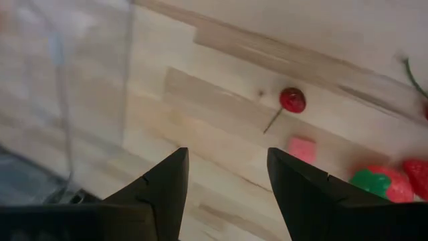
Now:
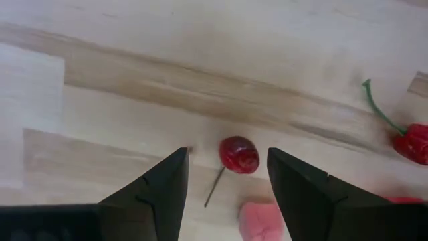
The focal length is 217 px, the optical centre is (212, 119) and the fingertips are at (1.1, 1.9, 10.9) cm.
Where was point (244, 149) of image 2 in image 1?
[296, 96]
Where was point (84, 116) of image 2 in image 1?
[201, 63]
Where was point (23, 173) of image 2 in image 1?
[163, 92]
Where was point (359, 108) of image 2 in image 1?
[399, 80]
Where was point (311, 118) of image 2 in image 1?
[354, 83]
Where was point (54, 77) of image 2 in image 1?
[188, 37]
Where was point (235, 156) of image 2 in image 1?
[290, 101]
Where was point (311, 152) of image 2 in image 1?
[349, 111]
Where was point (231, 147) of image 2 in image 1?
[288, 94]
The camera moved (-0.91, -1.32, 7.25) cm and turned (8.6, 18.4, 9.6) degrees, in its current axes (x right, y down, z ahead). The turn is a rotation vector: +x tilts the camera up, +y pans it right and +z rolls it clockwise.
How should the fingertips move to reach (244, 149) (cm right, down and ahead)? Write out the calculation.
In image 1: (296, 96)
Lens distortion: small
With the camera's turn undone = (296, 96) rotated by (-8.6, -18.4, -9.6) degrees = (220, 122)
Parallax in y = 122 - 149 = -27 px
Pixels from centre = 122 - 119 = 3 px
Depth = (focal length × move down - pixels from centre × move ahead) / parallax = (217 × (-1.32) - 3 × 7.25) / (-27) = (-286.44 - 21.75) / (-27) = -308.19 / (-27) = 11.4 cm
Right of the camera = (x - centre x) × depth / focal length = (244 - 212) × 11.4 / 217 = 1.7 cm
Down from the camera = (y - centre y) × depth / focal length = (149 - 119) × 11.4 / 217 = 1.6 cm
From the fingertips = (right, down, depth) - fingertips = (1.7, 1.6, 11.4) - (1.1, 1.9, 10.9) = (0.6, -0.3, 0.5) cm
Between the fingers? maybe
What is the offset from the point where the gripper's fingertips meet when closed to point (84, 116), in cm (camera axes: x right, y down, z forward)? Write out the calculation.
In image 1: (201, 63)
Lens distortion: small
With the camera's turn undone = (201, 63) rotated by (-8.6, -18.4, -9.6) degrees = (122, 103)
Parallax in x = 122 - 84 = 38 px
Pixels from centre = 122 - 212 = -90 px
Depth = (focal length × move right - pixels from centre × move ahead) / parallax = (217 × (-0.91) - (-90) × 7.25) / 38 = (-197.47 - (-652.5)) / 38 = 455.03 / 38 = 12.0 cm
Right of the camera = (x - centre x) × depth / focal length = (84 - 212) × 12.0 / 217 = -7.1 cm
Down from the camera = (y - centre y) × depth / focal length = (116 - 119) × 12.0 / 217 = -0.2 cm
From the fingertips = (right, down, depth) - fingertips = (-7.1, -0.2, 12.0) - (1.1, 1.9, 10.9) = (-8.2, -2.1, 1.1) cm
Between the fingers? no
